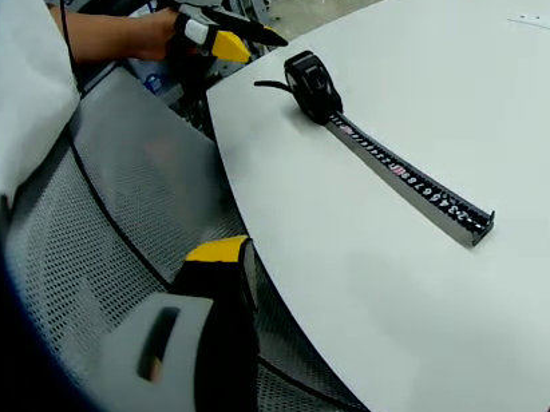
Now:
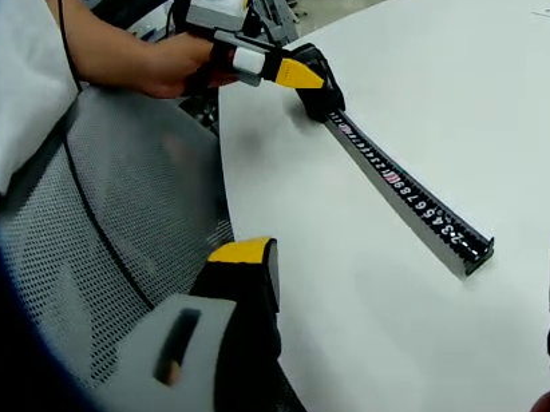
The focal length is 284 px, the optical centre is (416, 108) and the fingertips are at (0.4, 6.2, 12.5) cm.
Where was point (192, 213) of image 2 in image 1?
[202, 214]
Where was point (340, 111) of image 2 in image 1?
[339, 113]
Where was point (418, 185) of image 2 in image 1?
[423, 175]
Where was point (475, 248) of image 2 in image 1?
[480, 222]
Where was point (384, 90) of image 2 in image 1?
[378, 93]
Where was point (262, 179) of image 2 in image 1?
[267, 180]
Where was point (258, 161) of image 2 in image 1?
[261, 163]
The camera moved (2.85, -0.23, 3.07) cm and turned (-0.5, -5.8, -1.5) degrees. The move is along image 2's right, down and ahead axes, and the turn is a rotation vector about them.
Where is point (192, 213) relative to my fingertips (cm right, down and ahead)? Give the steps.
In image 1: (202, 214)
Lens distortion: too large to triangulate
Depth ≈ 21.2 cm
Right of the camera ≈ -23.4 cm
Down from the camera ≈ 11.0 cm
Offset = (right, down, depth) - fingertips = (-23.4, 11.0, 21.2) - (0.4, 6.2, 12.5) = (-23.8, 4.8, 8.7) cm
Between the fingers? no
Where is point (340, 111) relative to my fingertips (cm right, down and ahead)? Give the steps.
In image 1: (339, 113)
Lens distortion: small
Without the rotation = (339, 113) rotated by (0.5, 5.8, 1.5) degrees = (369, 109)
Shift in x = 369 - 340 = 29 px
Pixels from centre = 369 - 416 = -47 px
Depth = (focal length × move right - pixels from centre × move ahead) / shift = (284 × 2.85 - (-47) × 3.07) / 29 = (809.4 - (-144.29)) / 29 = 953.69 / 29 = 32.9 cm
Right of the camera ≈ -9.0 cm
Down from the camera ≈ 0.4 cm
Offset = (right, down, depth) - fingertips = (-9.0, 0.4, 32.9) - (0.4, 6.2, 12.5) = (-9.4, -5.8, 20.4) cm
Between the fingers? no
